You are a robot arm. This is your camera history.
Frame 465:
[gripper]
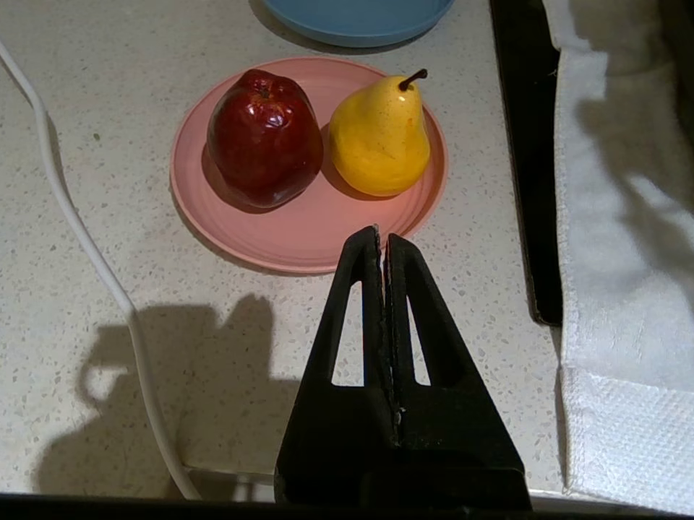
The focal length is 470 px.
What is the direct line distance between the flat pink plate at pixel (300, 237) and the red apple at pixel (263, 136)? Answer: 3.1 inches.
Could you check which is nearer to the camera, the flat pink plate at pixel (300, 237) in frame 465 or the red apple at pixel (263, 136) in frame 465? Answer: The red apple.
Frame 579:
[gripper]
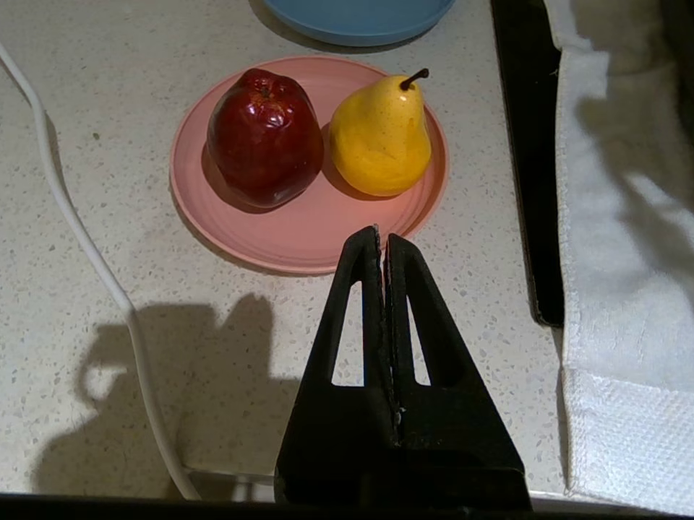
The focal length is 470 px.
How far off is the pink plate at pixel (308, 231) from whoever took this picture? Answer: 12.9 inches.
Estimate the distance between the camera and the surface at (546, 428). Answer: 11.0 inches.
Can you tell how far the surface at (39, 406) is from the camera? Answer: 10.3 inches.
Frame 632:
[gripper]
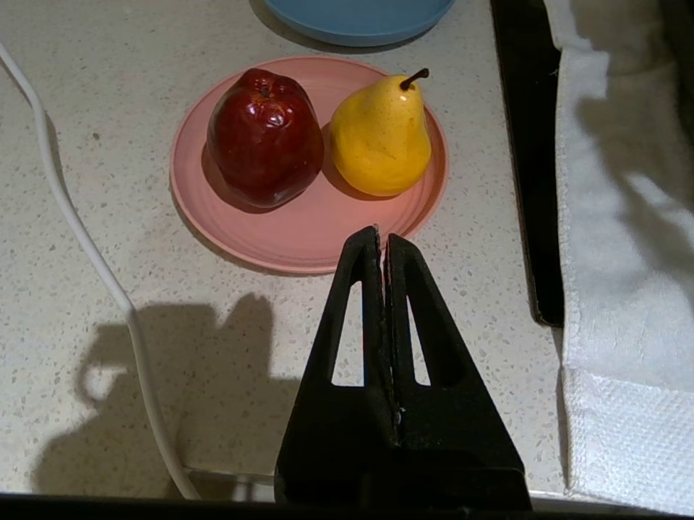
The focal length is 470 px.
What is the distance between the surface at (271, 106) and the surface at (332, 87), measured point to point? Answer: 5.3 inches.
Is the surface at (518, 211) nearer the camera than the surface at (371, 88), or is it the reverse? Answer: The surface at (371, 88).
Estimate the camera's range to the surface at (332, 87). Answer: 15.4 inches.
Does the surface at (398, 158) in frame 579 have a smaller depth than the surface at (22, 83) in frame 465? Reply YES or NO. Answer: YES.
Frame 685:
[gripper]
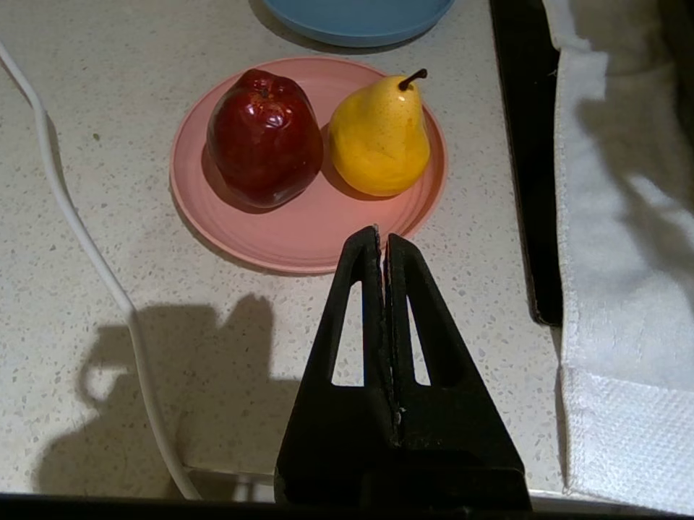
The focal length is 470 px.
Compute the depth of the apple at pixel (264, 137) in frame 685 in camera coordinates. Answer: 10.8 inches.
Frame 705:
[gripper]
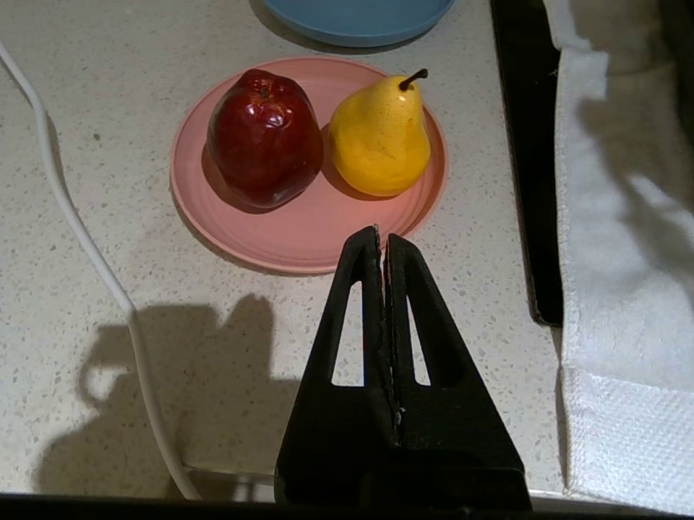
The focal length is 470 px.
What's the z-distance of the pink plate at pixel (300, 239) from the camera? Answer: 12.8 inches.
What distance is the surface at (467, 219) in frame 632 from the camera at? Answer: 13.8 inches.
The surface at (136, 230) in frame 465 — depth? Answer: 12.7 inches.
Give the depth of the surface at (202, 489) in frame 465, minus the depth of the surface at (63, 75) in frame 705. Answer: -5.5 inches.
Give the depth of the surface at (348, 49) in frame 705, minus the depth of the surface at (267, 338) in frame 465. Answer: 5.5 inches.
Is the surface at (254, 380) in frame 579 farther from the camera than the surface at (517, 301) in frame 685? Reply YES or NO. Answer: NO.
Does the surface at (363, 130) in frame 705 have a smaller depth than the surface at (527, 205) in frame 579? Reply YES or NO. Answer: YES.
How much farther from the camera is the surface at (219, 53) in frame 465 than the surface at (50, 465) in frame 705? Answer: 6.7 inches.
